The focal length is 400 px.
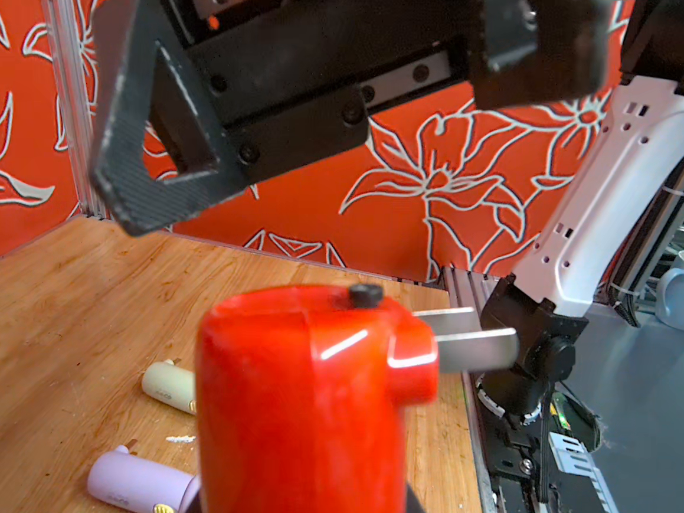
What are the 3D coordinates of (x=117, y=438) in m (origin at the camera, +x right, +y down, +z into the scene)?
(-0.222, 0.168, 0.364)

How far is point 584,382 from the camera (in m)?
0.55

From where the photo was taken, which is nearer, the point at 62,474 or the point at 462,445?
the point at 62,474

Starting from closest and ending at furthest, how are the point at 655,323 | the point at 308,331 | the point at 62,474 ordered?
the point at 308,331, the point at 62,474, the point at 655,323

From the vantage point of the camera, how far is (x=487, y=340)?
0.08m

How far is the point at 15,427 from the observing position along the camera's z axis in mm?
353

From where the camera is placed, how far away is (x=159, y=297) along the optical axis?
0.56 meters

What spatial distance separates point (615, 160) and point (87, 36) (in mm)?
814

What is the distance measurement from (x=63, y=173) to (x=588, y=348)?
3.137ft

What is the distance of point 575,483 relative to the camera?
0.41 meters

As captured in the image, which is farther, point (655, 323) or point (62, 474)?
point (655, 323)

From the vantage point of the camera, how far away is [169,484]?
0.989 ft

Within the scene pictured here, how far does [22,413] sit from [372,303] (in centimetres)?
46.8

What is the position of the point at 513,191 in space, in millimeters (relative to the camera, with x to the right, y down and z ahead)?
(289, -102, 714)

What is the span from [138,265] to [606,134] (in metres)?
0.63

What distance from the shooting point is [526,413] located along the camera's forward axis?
1.500 ft

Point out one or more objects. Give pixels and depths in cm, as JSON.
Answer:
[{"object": "red flashlight", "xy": [297, 451], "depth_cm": 5.6}]

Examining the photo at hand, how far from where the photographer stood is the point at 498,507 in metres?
0.38
